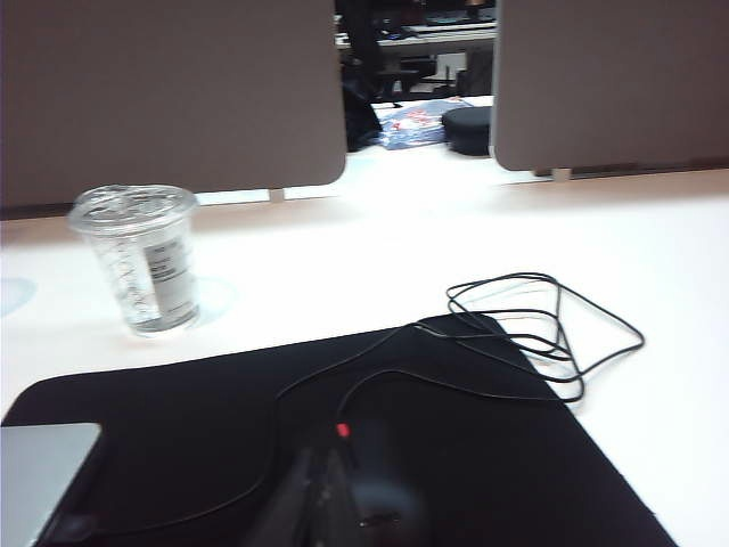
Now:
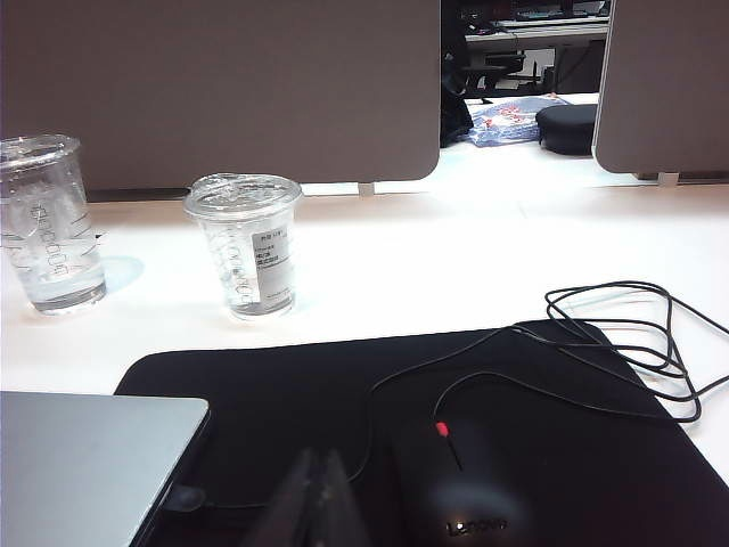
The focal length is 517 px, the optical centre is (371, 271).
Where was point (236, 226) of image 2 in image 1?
[127, 240]
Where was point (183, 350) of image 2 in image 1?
[77, 374]
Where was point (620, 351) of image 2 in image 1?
[513, 339]
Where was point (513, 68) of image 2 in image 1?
[427, 72]
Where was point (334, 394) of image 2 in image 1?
[237, 406]
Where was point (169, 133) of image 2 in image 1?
[60, 145]
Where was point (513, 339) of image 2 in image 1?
[413, 336]
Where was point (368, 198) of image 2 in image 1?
[278, 205]
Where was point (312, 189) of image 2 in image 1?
[220, 198]
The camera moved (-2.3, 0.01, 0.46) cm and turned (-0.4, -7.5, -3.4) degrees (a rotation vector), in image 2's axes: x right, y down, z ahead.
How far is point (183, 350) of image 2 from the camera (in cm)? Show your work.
Same point in image 1: (77, 374)
Lens distortion: small
Corrected for the turn = (77, 374) rotated by (0.4, 7.5, 3.4) degrees = (156, 349)
Shift in x = 156 - 183 = -27 px
Pixels from centre = 156 - 371 = -215 px
Depth = (focal length · move right - pixels from centre · move ahead) / shift = (517 · (-2.3) - (-215) · 0.46) / (-27) = (-1189.1 - (-98.9)) / (-27) = -1090.2 / (-27) = 40.4 cm
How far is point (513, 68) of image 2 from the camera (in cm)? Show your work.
Same point in image 1: (427, 72)
Lens distortion: small
Corrected for the turn = (427, 72) rotated by (0.4, 7.5, 3.4) degrees = (509, 69)
Shift in x = 509 - 513 = -4 px, too small to triangulate
Depth ≈ 300.7 cm
